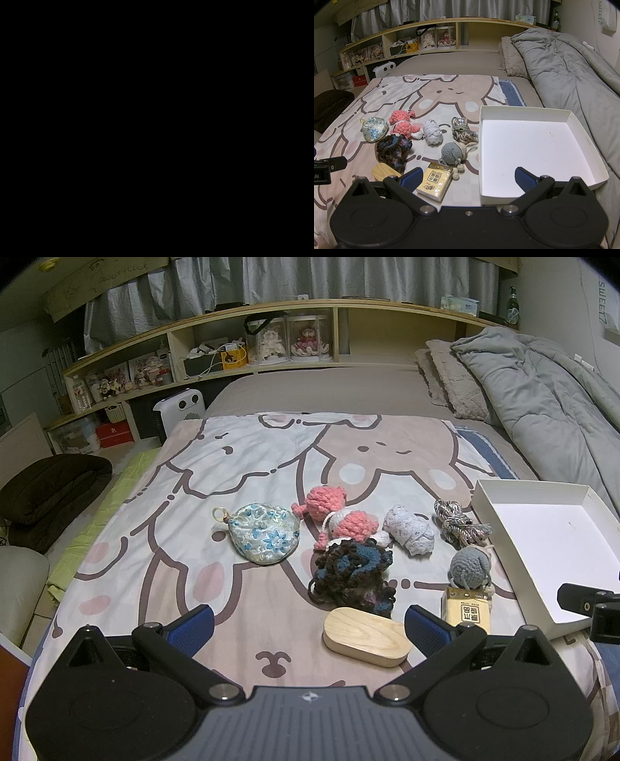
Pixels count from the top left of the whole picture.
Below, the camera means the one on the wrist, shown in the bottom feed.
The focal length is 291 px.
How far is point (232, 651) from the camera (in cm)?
26.9
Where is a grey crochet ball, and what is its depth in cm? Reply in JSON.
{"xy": [469, 567], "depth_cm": 30.3}
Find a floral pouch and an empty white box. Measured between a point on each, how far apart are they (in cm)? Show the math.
Floral pouch: at (266, 538), depth ≈ 35.7 cm
Empty white box: at (550, 536), depth ≈ 36.3 cm
Gap in the image plane ≈ 46.0 cm
Depth gap = 36.3 - 35.7 = 0.6 cm
Distance = √(gap in the image plane² + depth gap²) = √(46.0² + 0.6²) = 46.0 cm
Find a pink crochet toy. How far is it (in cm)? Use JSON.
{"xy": [341, 514], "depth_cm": 36.1}
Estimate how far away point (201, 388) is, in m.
1.08
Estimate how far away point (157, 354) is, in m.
1.03
